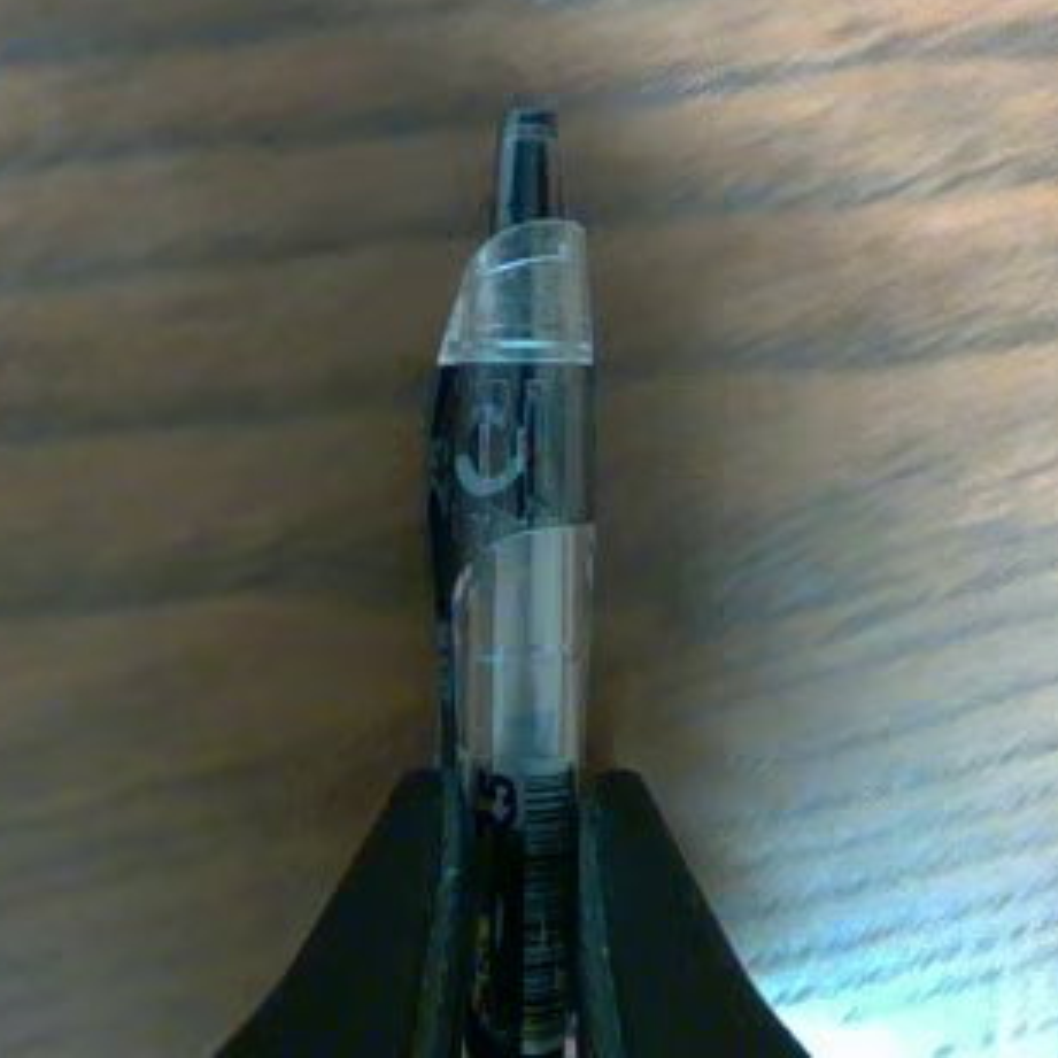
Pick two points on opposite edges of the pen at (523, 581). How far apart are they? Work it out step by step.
Actual span ≈ 1.2 cm
Edge pixels: (436, 583), (591, 581)
Span in pixels = √((591 - 436)² + (583 - 581)²) = 155 px
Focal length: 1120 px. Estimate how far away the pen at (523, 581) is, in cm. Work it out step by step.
Depth = focal length × actual span / span in pixels = 1120 × 1.2 / 155 = 8.7 cm
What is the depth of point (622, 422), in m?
0.100
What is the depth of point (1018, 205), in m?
0.102
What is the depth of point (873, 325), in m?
0.101
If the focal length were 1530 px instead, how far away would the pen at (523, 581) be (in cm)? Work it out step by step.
Depth = focal length × actual span / span in pixels = 1530 × 1.2 / 155 = 11.8 cm
